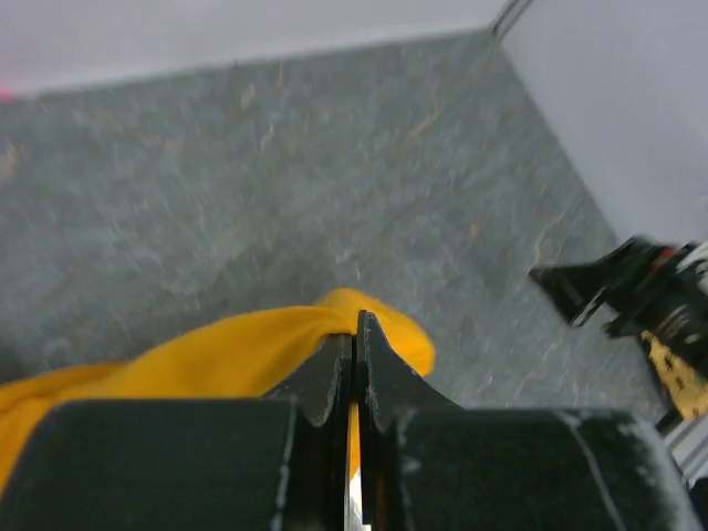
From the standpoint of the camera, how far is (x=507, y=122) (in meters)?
0.72

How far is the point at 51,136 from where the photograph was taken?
0.47 m

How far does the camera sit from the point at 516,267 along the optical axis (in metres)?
0.63

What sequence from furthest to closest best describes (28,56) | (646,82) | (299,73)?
(646,82) > (299,73) > (28,56)

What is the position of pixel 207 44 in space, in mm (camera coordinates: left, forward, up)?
(193, 544, 282)

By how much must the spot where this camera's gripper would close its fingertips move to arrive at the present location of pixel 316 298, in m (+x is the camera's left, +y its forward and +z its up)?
(0.049, 0.362, -0.017)

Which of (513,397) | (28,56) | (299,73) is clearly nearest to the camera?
(28,56)

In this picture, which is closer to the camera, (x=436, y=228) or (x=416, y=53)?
(x=436, y=228)

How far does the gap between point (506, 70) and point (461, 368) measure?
545 mm

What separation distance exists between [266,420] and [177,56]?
616 mm

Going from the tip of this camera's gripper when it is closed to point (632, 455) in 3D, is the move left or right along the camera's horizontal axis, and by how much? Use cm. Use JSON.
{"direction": "right", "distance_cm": 2.1}

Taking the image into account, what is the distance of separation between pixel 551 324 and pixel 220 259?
0.46 metres

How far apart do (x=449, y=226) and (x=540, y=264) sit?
15.8 centimetres

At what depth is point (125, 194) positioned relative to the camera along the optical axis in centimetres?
47.4

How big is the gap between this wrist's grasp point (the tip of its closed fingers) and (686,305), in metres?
0.34

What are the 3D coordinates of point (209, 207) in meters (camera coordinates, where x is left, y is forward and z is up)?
(0.175, 0.502, 0.070)

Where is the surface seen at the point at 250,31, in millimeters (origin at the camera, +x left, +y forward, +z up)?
(142, 558, 306)

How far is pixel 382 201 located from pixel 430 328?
0.18m

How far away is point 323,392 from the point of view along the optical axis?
8.1cm

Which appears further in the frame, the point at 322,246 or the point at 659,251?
the point at 322,246

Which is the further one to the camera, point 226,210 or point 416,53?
point 416,53

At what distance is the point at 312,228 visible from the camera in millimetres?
539

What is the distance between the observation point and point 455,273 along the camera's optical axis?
58.9cm

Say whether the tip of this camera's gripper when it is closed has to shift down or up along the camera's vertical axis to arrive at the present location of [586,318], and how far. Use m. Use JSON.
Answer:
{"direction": "down", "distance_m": 0.028}

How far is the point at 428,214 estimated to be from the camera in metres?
0.61

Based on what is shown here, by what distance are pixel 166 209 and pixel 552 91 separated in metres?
0.69

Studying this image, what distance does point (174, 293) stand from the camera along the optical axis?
1.505ft
